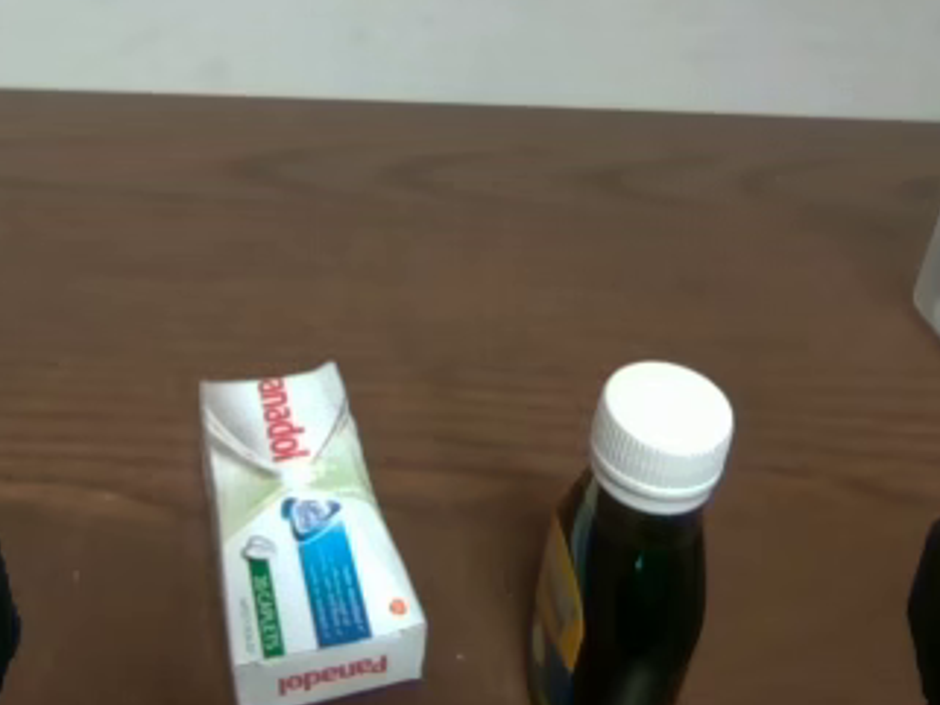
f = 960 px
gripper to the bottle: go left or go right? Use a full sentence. With the gripper as reference, the bottle sits to the right.
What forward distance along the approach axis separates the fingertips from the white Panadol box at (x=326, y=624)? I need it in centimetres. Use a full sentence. Moving straight along its axis, the tool tip reaches the level of the white Panadol box after 10.7cm.
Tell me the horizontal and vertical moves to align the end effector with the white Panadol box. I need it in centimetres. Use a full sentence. To line the gripper up with the white Panadol box, it should move 2.9cm to the left and 12.8cm down.
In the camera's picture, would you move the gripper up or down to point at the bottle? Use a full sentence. To aim directly at the bottle, the end effector must shift, in its own camera frame, down.
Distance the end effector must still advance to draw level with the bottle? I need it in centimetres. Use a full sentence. Along the tool axis, the bottle sits beyond the tool tip by 8.9cm.
